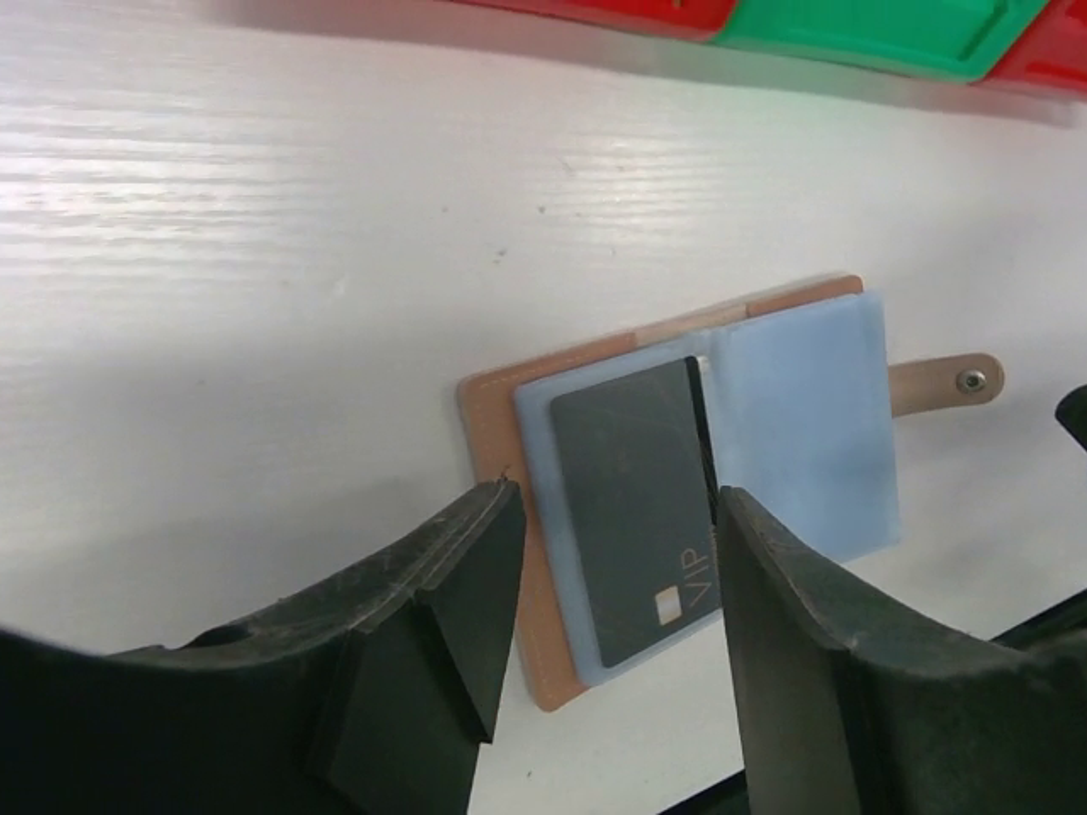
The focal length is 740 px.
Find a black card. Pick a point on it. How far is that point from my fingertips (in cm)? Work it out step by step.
Where the fingertips would meet: pixel (616, 498), depth ≈ 14.9 cm
Black card: pixel (627, 425), depth ≈ 21.9 cm
Forward = object depth - fingertip depth = 21.9 - 14.9 = 7.0 cm
Right of the fingertips ≈ 0.1 cm
Down from the fingertips ≈ -1.4 cm
Straight-line distance = √(forward² + right² + down²) = √(7.0² + 0.1² + (-1.4)²) = 7.1 cm
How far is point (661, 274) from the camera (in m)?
0.232
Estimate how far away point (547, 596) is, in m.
0.216
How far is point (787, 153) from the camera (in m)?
0.254
